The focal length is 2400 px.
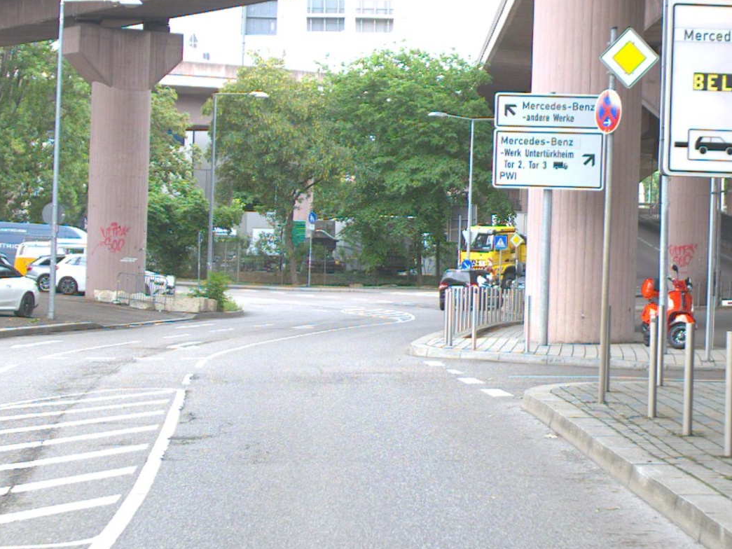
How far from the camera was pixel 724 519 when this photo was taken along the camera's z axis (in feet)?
43.5

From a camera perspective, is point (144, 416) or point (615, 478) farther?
point (144, 416)

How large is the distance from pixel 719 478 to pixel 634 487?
1.35m

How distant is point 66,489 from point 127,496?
0.58 meters

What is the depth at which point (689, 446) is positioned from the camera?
1845 centimetres

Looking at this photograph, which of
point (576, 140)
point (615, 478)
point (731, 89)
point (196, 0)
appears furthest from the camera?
point (196, 0)

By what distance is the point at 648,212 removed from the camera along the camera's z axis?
141 feet

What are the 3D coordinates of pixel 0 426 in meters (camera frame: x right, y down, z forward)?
(-3.35, 1.38, 22.02)

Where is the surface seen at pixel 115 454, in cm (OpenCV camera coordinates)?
(-198, 142, 1899)

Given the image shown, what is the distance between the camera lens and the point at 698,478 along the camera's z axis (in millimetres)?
15730

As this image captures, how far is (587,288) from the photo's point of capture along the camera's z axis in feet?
140

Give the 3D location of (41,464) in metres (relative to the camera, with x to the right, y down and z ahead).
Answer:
(-2.46, 1.44, 18.26)

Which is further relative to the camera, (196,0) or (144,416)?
(196,0)

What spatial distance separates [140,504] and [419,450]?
15.8 ft

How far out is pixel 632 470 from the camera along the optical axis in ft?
57.6

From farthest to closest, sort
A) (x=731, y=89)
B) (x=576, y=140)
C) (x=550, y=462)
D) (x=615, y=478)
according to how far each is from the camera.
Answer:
(x=576, y=140) > (x=731, y=89) > (x=550, y=462) > (x=615, y=478)

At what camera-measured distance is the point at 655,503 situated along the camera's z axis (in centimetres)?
1574

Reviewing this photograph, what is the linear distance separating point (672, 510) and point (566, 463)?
11.5 ft

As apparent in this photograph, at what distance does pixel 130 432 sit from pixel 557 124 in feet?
69.5

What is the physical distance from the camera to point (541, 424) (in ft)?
74.0

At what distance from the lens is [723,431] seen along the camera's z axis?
1993 cm

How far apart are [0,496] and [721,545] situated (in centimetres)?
510
